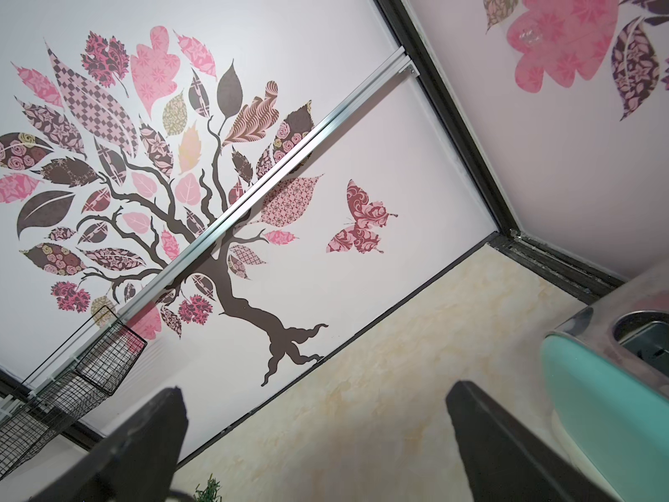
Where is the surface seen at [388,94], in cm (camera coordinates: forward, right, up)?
(59.3, 11.2, 30.9)

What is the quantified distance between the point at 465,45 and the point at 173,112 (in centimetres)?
54.3

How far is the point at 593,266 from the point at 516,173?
200 millimetres

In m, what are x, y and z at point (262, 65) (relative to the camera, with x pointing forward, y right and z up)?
(0.539, -0.145, 0.345)

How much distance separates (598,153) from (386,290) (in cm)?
47.8

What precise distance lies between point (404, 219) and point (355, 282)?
0.633 feet

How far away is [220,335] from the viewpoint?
0.743 meters

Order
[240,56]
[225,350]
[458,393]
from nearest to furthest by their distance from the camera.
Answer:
[458,393]
[240,56]
[225,350]

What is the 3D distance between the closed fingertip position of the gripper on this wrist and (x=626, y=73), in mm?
396

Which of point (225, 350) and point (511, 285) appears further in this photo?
point (225, 350)

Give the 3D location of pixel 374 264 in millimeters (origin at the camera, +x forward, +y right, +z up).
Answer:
(729, 98, -29)

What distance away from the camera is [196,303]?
2.308ft

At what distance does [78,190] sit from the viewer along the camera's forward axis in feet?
1.856

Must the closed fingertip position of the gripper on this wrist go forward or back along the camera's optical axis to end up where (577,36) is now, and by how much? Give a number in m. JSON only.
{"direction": "forward", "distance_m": 0.197}

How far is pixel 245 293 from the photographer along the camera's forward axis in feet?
2.344

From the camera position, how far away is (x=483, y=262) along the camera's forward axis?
2.101ft

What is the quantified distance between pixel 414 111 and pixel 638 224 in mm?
403

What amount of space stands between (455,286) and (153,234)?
0.694 meters

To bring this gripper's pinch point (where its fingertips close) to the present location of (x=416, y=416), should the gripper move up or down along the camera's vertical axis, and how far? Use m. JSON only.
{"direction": "down", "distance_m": 0.211}

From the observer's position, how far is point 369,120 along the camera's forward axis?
60.9 centimetres

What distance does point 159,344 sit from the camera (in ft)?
2.382

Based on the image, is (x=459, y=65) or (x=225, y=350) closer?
(x=459, y=65)

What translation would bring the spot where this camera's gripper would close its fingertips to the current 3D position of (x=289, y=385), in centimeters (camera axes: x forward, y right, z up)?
(70.8, -12.5, -30.6)

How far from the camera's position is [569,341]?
0.239 metres

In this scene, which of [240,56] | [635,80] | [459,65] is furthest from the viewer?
[240,56]

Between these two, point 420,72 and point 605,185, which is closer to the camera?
point 605,185

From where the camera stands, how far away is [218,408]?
0.812 meters
